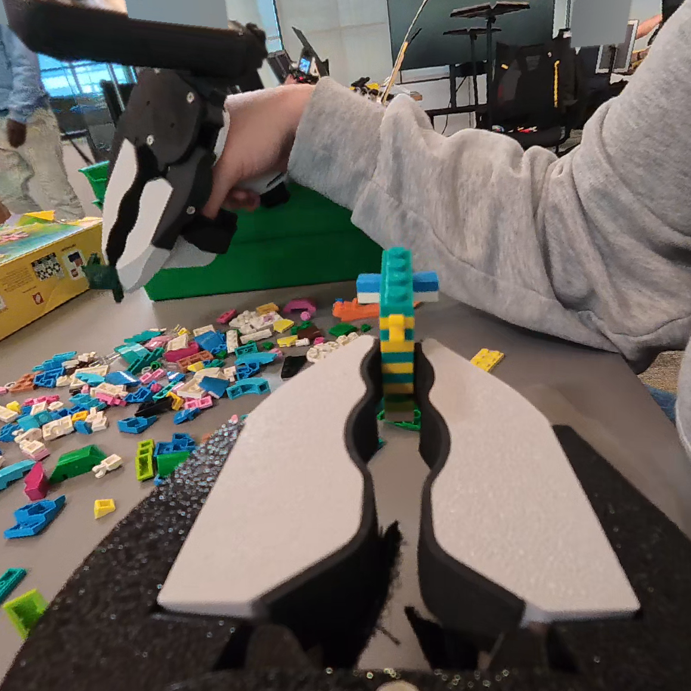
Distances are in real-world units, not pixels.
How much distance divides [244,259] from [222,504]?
16.72 inches

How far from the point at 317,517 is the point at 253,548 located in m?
0.010

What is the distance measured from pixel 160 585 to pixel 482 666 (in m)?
0.129

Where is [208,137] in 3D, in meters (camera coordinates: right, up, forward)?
(-0.081, 0.126, 0.314)

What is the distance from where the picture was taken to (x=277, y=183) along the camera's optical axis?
1.275ft

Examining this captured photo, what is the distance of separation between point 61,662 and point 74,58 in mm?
285

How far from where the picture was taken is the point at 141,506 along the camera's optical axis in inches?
3.12

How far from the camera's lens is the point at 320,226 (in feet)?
1.497

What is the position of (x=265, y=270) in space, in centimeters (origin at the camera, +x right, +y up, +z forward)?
(-7.5, 7.2, 48.8)

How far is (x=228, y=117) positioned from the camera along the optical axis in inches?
12.36

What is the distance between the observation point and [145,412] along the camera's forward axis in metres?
0.316

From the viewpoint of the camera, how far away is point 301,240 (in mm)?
466

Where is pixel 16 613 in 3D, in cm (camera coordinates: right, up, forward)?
(-9.1, -7.6, 14.0)

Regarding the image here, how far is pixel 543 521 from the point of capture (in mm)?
71

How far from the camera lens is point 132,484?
264mm

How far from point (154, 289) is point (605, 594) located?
51.2cm

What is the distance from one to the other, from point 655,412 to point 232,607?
25.4cm

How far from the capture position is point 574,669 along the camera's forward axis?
0.053 metres
